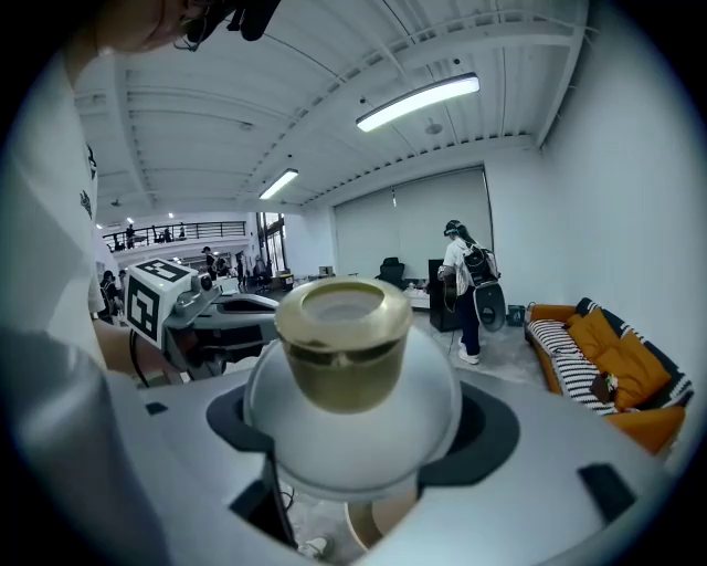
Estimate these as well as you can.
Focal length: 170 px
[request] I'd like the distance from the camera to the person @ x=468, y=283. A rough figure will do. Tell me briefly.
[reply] In camera coordinates, the person @ x=468, y=283 has a depth of 5 feet.
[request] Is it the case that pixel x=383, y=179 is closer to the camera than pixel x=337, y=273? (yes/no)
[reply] Yes
